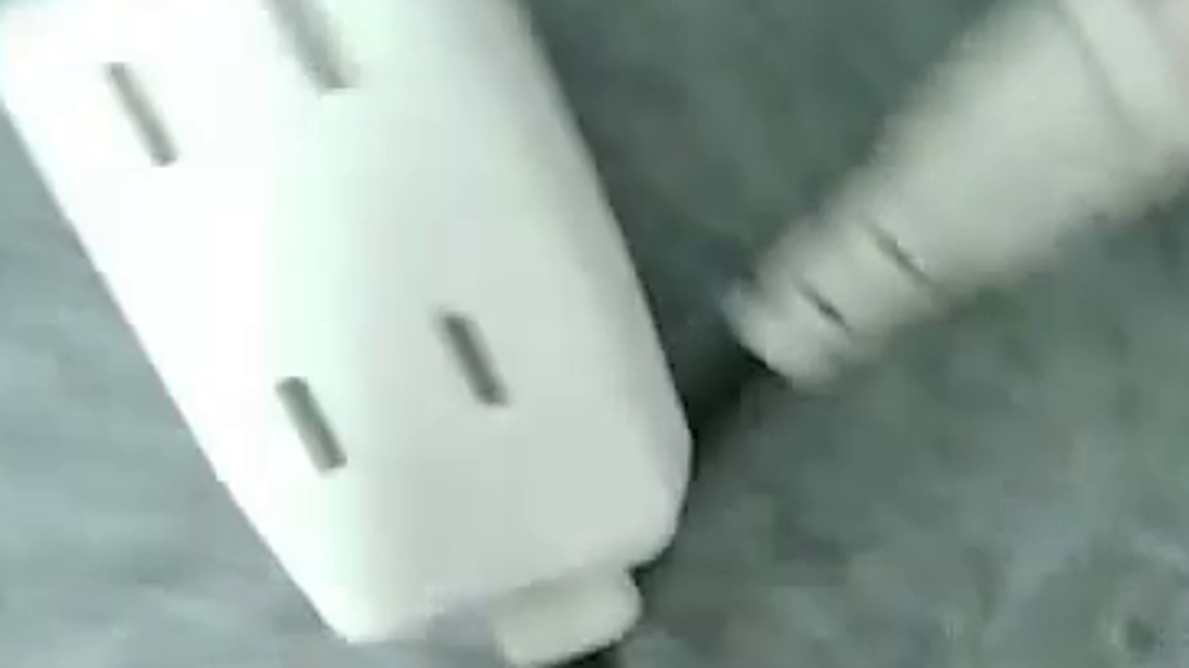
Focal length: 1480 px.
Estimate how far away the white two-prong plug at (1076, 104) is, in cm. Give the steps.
Real size ≈ 1.7 cm
Edges: (983, 23), (1176, 191)
Size in pixels = sqrt((1176 - 983)^2 + (191 - 23)^2) = 256 px
Depth = focal length * real size / size in pixels = 1480 * 1.7 / 256 = 9.8 cm
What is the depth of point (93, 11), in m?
0.087
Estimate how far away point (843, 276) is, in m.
0.102
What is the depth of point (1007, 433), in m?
0.109
